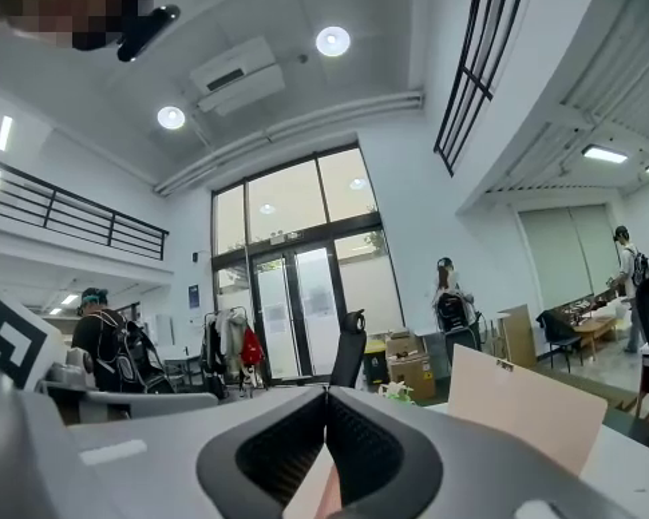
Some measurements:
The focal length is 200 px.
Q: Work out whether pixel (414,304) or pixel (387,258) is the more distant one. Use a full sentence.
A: Of pixel (414,304) and pixel (387,258), the one farther from the camera is pixel (387,258).
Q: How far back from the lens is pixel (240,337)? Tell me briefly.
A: Pixel (240,337) has a depth from the camera of 9.3 feet.
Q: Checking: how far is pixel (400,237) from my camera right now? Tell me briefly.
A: The z-distance from the camera to pixel (400,237) is 9.7 feet.
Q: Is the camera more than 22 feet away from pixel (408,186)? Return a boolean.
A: False
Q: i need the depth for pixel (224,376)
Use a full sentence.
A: From the look of it, pixel (224,376) is 10.1 feet from the camera.
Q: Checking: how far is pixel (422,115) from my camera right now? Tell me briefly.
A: The image puts pixel (422,115) at a depth of 10.7 feet.
